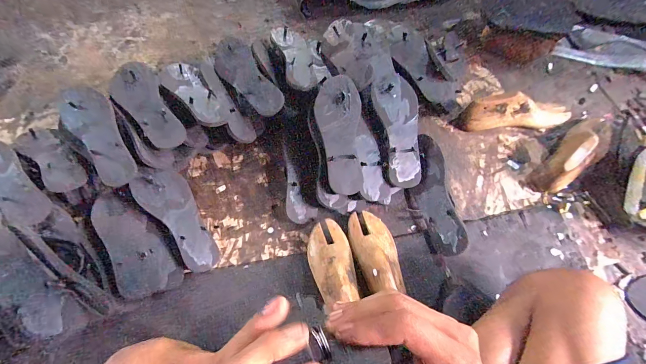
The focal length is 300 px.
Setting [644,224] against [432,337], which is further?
[644,224]

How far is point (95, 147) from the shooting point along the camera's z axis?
0.594 m

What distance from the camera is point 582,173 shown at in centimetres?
61.3

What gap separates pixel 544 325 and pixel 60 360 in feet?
2.491

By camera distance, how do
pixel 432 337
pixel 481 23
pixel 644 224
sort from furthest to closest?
pixel 481 23, pixel 644 224, pixel 432 337

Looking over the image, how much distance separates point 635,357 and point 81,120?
1.075 metres

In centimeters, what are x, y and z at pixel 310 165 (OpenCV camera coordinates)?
(-2.5, -3.2, 61.0)

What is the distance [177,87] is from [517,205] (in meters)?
0.744

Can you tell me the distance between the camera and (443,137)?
0.694 metres

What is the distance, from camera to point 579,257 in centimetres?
55.6

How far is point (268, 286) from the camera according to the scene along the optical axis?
58.2cm

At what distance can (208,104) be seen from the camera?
62.7cm

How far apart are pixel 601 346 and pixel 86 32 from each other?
1352 mm

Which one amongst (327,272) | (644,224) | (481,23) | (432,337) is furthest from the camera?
(481,23)

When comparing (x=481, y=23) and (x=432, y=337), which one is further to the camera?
(x=481, y=23)

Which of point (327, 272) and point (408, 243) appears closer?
point (327, 272)

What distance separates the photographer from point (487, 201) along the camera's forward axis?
62.6 cm

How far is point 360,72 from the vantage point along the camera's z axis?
0.629 metres

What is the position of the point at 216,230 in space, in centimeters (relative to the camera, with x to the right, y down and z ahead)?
(-22.5, 10.2, 64.1)

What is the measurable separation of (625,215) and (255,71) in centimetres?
79.8

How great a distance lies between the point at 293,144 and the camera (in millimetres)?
631

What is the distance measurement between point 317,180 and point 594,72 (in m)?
0.740

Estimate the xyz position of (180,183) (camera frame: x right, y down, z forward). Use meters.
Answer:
(-0.288, 0.002, 0.611)
